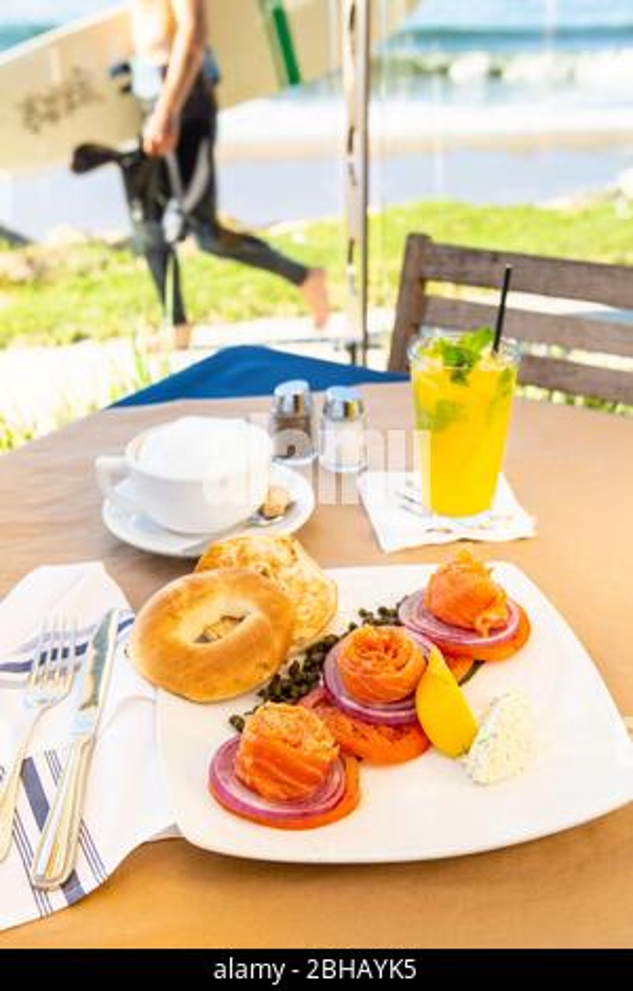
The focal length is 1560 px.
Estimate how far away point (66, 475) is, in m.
1.308
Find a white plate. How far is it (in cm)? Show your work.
Pixel: (197, 542)
Opposite edges: (112, 534), (313, 502)
Size in the image = sqrt((313 - 112)^2 + (534 - 502)^2) = 204 px
Physical size ≈ 15.4 cm
Depth = focal length * physical size / size in the image = 1560 * 15.4 / 204 = 117.8 cm
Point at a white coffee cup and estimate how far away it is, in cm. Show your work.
Pixel: (190, 473)
Opposite edges: (100, 481), (269, 467)
Size in the image = sqrt((269 - 100)^2 + (481 - 467)^2) = 170 px
Physical size ≈ 12.6 cm
Depth = focal length * physical size / size in the image = 1560 * 12.6 / 170 = 115.6 cm
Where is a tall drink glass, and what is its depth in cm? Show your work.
Pixel: (461, 416)
Opposite edges: (458, 515), (463, 334)
Size in the image = sqrt((463 - 458)^2 + (515 - 334)^2) = 181 px
Physical size ≈ 14.3 cm
Depth = focal length * physical size / size in the image = 1560 * 14.3 / 181 = 123.2 cm
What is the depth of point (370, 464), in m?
1.320
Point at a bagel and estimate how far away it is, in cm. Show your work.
Pixel: (214, 633)
Opposite edges: (131, 656), (294, 612)
Size in the image = sqrt((294 - 131)^2 + (656 - 612)^2) = 169 px
Physical size ≈ 10.8 cm
Depth = focal length * physical size / size in the image = 1560 * 10.8 / 169 = 99.7 cm
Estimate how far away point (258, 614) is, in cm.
100.7
